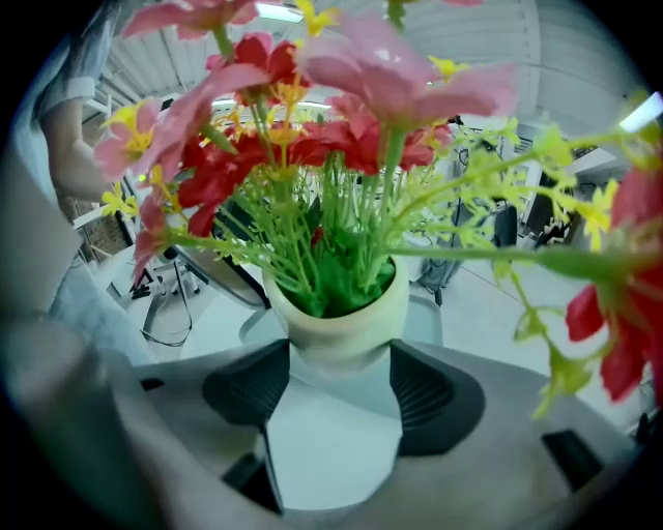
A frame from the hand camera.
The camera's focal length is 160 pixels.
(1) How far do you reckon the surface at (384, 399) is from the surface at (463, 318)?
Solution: I get 141.3 centimeters.
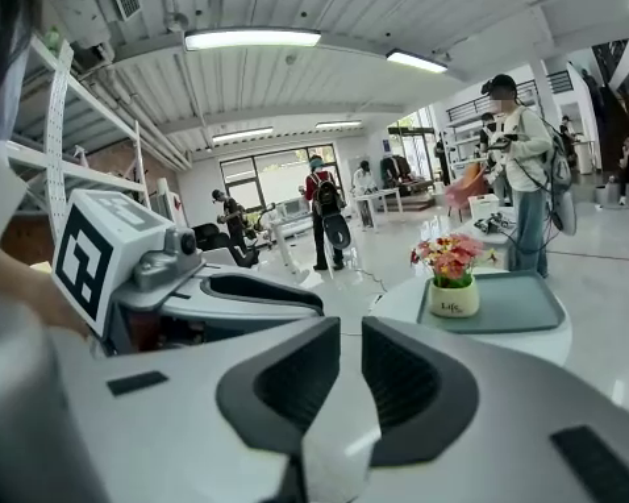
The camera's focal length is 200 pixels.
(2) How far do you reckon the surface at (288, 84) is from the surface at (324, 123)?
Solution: I get 133.6 centimeters.
